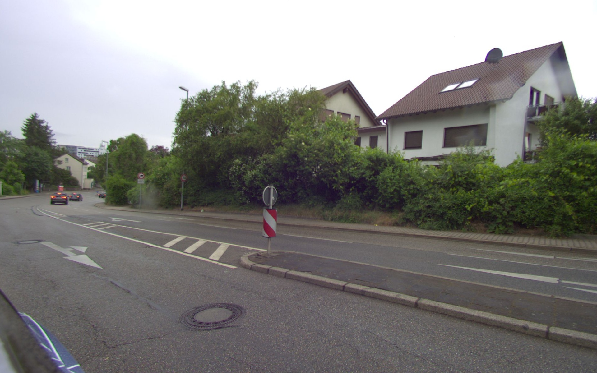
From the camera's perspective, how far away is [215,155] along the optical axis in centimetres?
2223

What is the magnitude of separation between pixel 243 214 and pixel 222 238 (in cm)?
1076

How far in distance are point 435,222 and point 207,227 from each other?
1009 cm

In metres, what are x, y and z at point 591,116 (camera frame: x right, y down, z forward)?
(12.09, -2.71, 12.59)

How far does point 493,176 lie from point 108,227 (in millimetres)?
16626

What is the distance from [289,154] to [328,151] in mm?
2234

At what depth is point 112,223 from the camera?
1594 cm

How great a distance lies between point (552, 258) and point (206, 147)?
20519 millimetres

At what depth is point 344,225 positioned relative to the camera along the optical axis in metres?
14.8

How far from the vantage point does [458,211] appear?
12355mm

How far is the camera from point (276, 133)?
67.9ft

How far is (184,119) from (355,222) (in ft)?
53.0

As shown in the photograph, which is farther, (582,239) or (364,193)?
(364,193)

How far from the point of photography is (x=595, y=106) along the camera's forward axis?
40.9 ft

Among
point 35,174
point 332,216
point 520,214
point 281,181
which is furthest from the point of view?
point 35,174

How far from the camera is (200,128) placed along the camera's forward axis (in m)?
23.9

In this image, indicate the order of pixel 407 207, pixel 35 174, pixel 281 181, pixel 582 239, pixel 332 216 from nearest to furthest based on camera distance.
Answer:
pixel 582 239 < pixel 407 207 < pixel 332 216 < pixel 281 181 < pixel 35 174

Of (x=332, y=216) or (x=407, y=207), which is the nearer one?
(x=407, y=207)

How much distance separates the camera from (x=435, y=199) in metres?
13.2

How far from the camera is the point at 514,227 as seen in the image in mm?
11299

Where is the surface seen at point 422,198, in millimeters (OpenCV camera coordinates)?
(5732, 546, 13798)

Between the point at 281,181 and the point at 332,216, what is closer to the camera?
the point at 332,216

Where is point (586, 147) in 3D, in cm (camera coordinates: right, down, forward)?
(962, -120, 1021)
